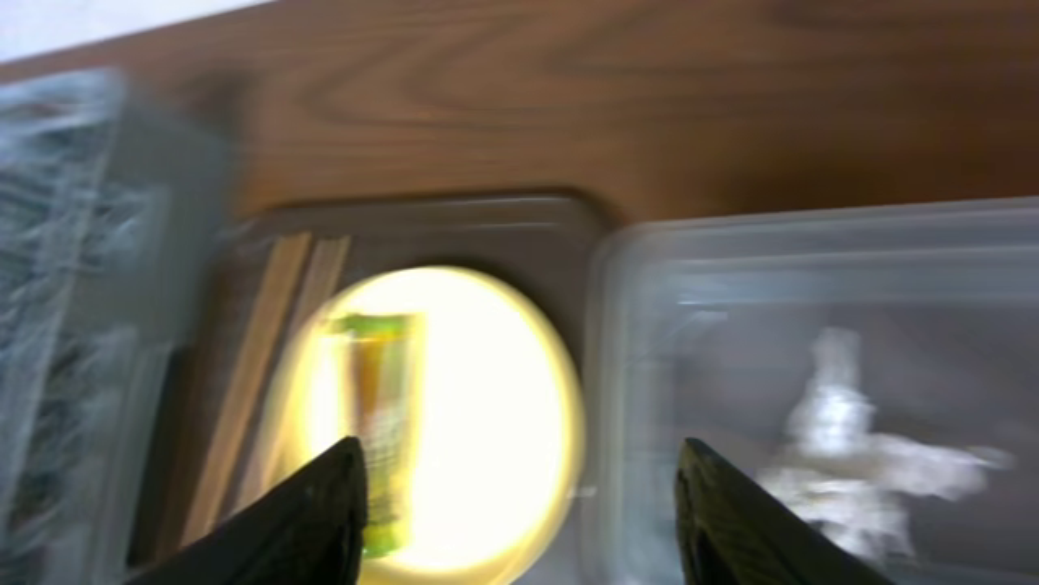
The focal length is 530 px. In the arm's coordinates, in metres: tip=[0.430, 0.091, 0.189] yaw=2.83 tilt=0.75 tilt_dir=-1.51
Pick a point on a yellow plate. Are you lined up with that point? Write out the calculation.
Yellow plate: pixel (499, 424)
Where the gripper would land if lowered straight down: (639, 450)
Error right in the picture ≈ -0.077 m
Error up in the picture ≈ 0.012 m
Picture right, in the arm's axes = (cos(yaw), sin(yaw)) = (cos(2.83), sin(2.83)) = (-0.952, 0.307)
Picture up, in the arm's axes = (-sin(yaw), cos(yaw)) = (-0.307, -0.952)
Move = error right · picture right + error up · picture up = -0.077 · (-0.952, 0.307) + 0.012 · (-0.307, -0.952) = (0.070, -0.035) m
Target = tip + move = (0.430, 0.091) + (0.070, -0.035) = (0.500, 0.056) m
Length of the move = √(0.070² + (-0.035)²) = 0.078 m
Lined up (within 0.02 m)? 0.078 ≥ 0.02, so no
